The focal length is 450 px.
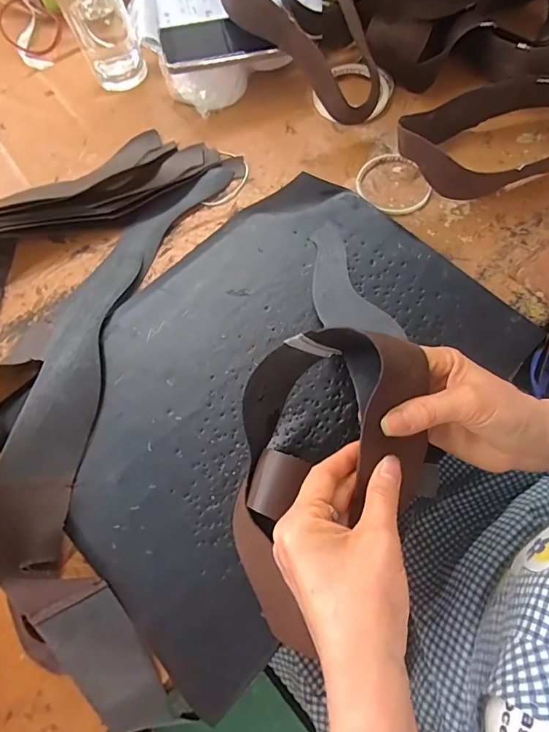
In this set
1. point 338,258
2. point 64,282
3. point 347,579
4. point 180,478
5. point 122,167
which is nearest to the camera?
point 347,579

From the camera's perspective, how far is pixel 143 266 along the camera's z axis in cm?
48.4

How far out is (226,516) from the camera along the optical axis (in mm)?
369

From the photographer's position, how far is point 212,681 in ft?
1.085

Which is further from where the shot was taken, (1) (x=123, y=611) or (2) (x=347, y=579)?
(1) (x=123, y=611)

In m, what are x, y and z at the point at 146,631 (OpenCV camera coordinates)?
(-0.090, 0.192, 0.343)

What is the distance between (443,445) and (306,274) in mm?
208

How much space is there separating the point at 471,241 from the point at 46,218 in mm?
447

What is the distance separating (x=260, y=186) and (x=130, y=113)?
0.205 m

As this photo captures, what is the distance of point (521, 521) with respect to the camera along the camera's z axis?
0.385 metres

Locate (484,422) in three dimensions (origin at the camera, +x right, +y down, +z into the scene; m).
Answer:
(0.139, 0.037, 0.285)

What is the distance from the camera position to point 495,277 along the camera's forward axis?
0.441 m

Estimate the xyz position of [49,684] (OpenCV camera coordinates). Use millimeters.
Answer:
(-165, 236, 361)

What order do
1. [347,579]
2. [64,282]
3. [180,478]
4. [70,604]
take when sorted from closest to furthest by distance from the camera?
[347,579] → [70,604] → [180,478] → [64,282]

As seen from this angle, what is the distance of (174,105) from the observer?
0.576 meters

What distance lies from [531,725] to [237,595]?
207 mm

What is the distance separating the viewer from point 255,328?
42.9cm

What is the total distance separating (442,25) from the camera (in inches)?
20.06

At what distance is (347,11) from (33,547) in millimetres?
593

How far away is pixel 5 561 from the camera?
36.2 centimetres

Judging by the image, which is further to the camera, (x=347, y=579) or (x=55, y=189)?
(x=55, y=189)

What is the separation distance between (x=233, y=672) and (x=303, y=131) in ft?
1.811

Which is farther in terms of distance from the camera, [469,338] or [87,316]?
[87,316]
